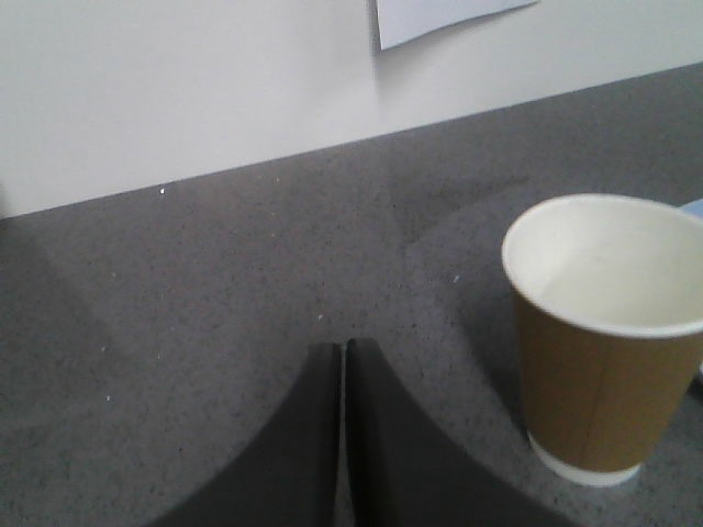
Query: Is the camera more than 30 cm away from point [532, 115]?
Result: yep
Query: Taking depth into account, what's the distance between point [425, 371] and point [122, 347]? Measure in cm. Roughly is fine.
Result: 23
Query: Can you tell how far point [666, 233] is from the camera? Measure in cm. Roughly is fine.
Result: 25
Query: Determine whether point [457, 133] or point [122, 347] is closer to the camera.
Result: point [122, 347]
Query: Pick the farther one: point [415, 77] or point [425, 371].
Result: point [415, 77]
Query: For this image, determine the depth of point [359, 158]. Measure in cm. Roughly is fine.
Result: 59
Query: Not the pixel distance, the real one: how far is point [415, 77] from point [359, 158]? Measure in cm. Roughly is fine.
Result: 11
Query: dist point [532, 115] to point [457, 133]? Measure in cm. Roughly is fine.
Result: 8
